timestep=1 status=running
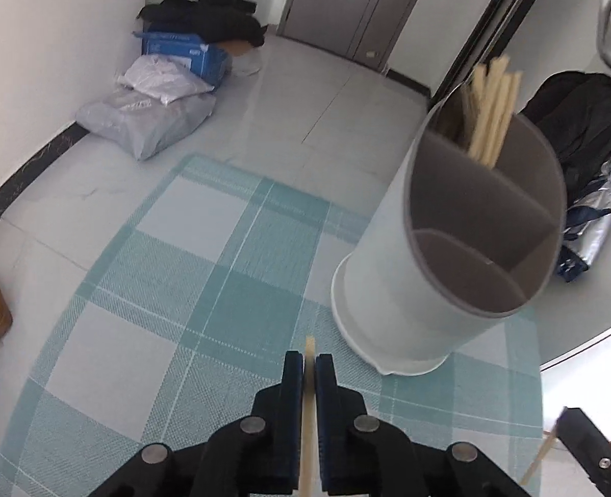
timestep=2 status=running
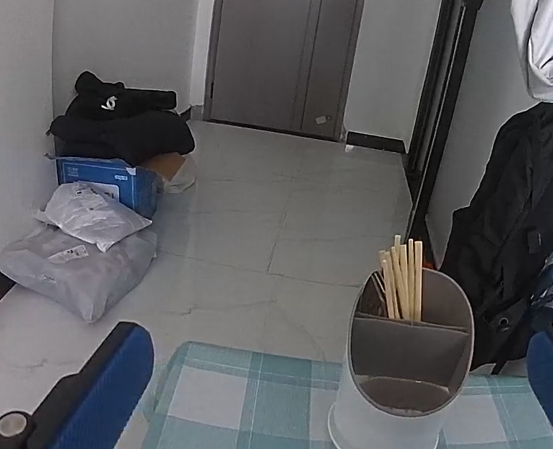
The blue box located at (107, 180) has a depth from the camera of 1.34 metres.
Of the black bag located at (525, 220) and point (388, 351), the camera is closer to point (388, 351).
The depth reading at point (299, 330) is 1.17 metres.
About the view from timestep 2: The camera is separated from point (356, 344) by 0.38 metres.
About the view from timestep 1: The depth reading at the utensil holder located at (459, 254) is 0.15 metres.
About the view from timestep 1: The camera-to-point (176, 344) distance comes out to 0.19 metres.
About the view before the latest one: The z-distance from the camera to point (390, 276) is 0.17 metres.
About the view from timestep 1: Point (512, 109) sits 0.16 metres from the camera.
